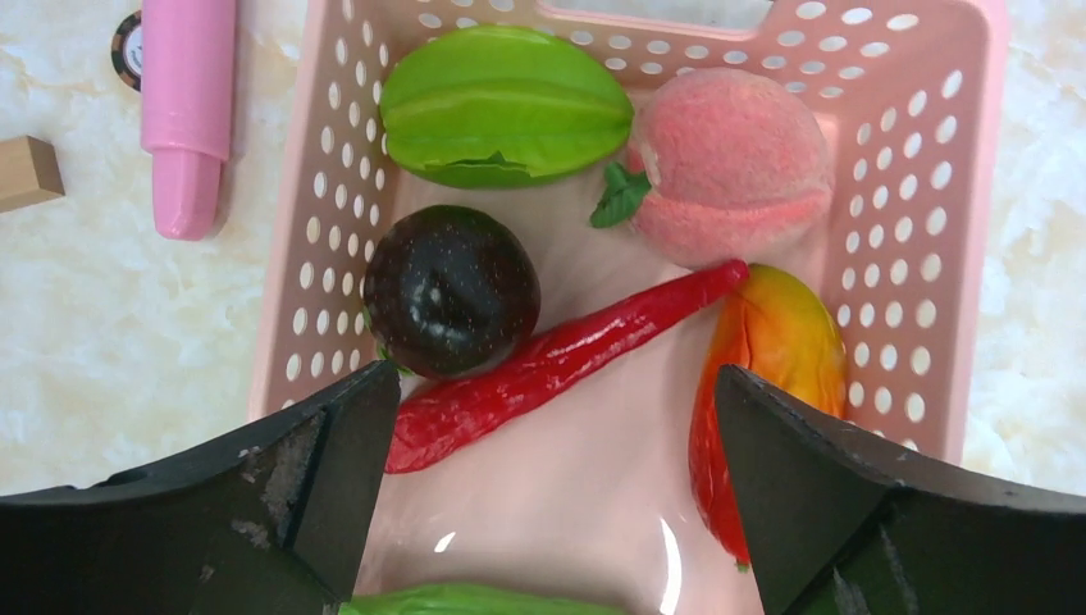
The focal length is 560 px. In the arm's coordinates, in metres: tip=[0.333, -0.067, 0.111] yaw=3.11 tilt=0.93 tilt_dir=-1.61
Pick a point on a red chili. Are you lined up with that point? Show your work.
Red chili: pixel (564, 359)
Going straight down, the gripper lands at: (549, 367)
Gap right in the picture ≈ 0.006 m
Gap up in the picture ≈ 0.003 m
Picture right, in the arm's axes = (cos(yaw), sin(yaw)) = (cos(3.11), sin(3.11)) = (-1.000, 0.032)
Picture up, in the arm's axes = (-sin(yaw), cos(yaw)) = (-0.032, -1.000)
Move = gap right · picture right + gap up · picture up = 0.006 · (-1.000, 0.032) + 0.003 · (-0.032, -1.000) = (-0.006, -0.003) m
New position = tip + move = (0.333, -0.067) + (-0.006, -0.003) = (0.327, -0.070) m
Distance to move = √((-0.006)² + (-0.003)²) = 0.007 m
Lined up (within 0.02 m)? 0.007 < 0.02, so yes
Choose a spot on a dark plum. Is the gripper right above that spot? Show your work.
Dark plum: pixel (448, 288)
Going straight down, the gripper lands at: (549, 367)
Gap right in the picture ≈ -0.034 m
Gap up in the picture ≈ 0.028 m
Picture right, in the arm's axes = (cos(yaw), sin(yaw)) = (cos(3.11), sin(3.11)) = (-1.000, 0.032)
Picture up, in the arm's axes = (-sin(yaw), cos(yaw)) = (-0.032, -1.000)
Move = gap right · picture right + gap up · picture up = -0.034 · (-1.000, 0.032) + 0.028 · (-0.032, -1.000) = (0.033, -0.029) m
New position = tip + move = (0.333, -0.067) + (0.033, -0.029) = (0.366, -0.096) m
Distance to move = √(0.033² + (-0.029)²) = 0.044 m
Lined up (within 0.02 m)? 0.044 ≥ 0.02, so no
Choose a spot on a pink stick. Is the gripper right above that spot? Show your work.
Pink stick: pixel (186, 103)
Going straight down, the gripper lands at: (549, 367)
Gap right in the picture ≈ -0.147 m
Gap up in the picture ≈ 0.106 m
Picture right, in the arm's axes = (cos(yaw), sin(yaw)) = (cos(3.11), sin(3.11)) = (-1.000, 0.032)
Picture up, in the arm's axes = (-sin(yaw), cos(yaw)) = (-0.032, -1.000)
Move = gap right · picture right + gap up · picture up = -0.147 · (-1.000, 0.032) + 0.106 · (-0.032, -1.000) = (0.144, -0.111) m
New position = tip + move = (0.333, -0.067) + (0.144, -0.111) = (0.477, -0.178) m
Distance to move = √(0.144² + (-0.111)²) = 0.182 m
Lined up (within 0.02 m)? 0.182 ≥ 0.02, so no
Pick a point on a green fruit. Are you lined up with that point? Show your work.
Green fruit: pixel (506, 103)
Going straight down, the gripper lands at: (549, 367)
Gap right in the picture ≈ -0.016 m
Gap up in the picture ≈ 0.097 m
Picture right, in the arm's axes = (cos(yaw), sin(yaw)) = (cos(3.11), sin(3.11)) = (-1.000, 0.032)
Picture up, in the arm's axes = (-sin(yaw), cos(yaw)) = (-0.032, -1.000)
Move = gap right · picture right + gap up · picture up = -0.016 · (-1.000, 0.032) + 0.097 · (-0.032, -1.000) = (0.013, -0.098) m
New position = tip + move = (0.333, -0.067) + (0.013, -0.098) = (0.346, -0.165) m
Distance to move = √(0.013² + (-0.098)²) = 0.099 m
Lined up (within 0.02 m)? 0.099 ≥ 0.02, so no
